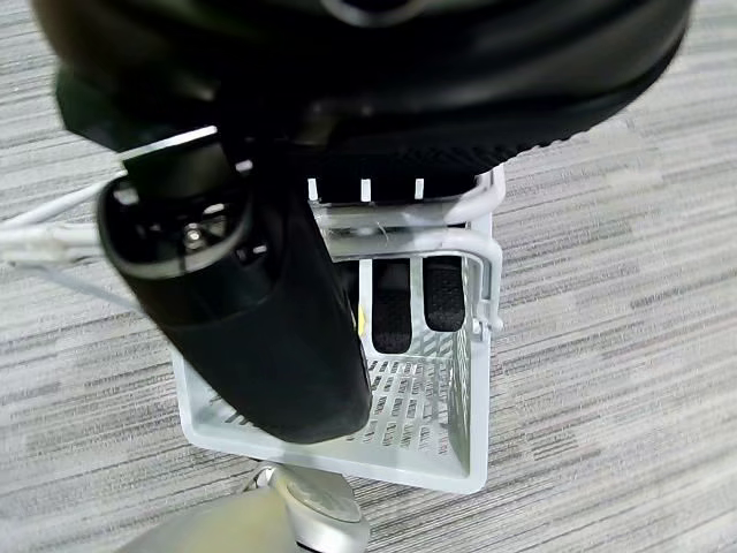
Next: pixel x=68, y=166 or pixel x=57, y=507, which is closer to the camera?
(A) pixel x=68, y=166 (B) pixel x=57, y=507
-> B
what is distance of pixel x=37, y=78 to the camera
(A) 1.506 m (B) 3.144 m (C) 0.346 m (D) 0.721 m
-> D
Need depth of pixel x=58, y=449 from the camera.
(A) 0.351 m (B) 0.562 m (C) 0.900 m
-> B
Where along the depth axis is pixel x=542, y=256, counting from the camera?
(A) 0.327 m (B) 0.073 m (C) 0.694 m (D) 0.154 m
-> C
Find the distance between pixel x=57, y=507 and pixel x=68, y=166.
(A) 0.606 m (B) 0.299 m
-> A
Estimate how far from the lens pixel x=387, y=349 is.
(A) 0.028 m (B) 0.013 m (C) 0.120 m (D) 0.058 m
-> C
What's the range from the camera to pixel x=589, y=427?
(A) 1.030 m (B) 0.619 m
-> B
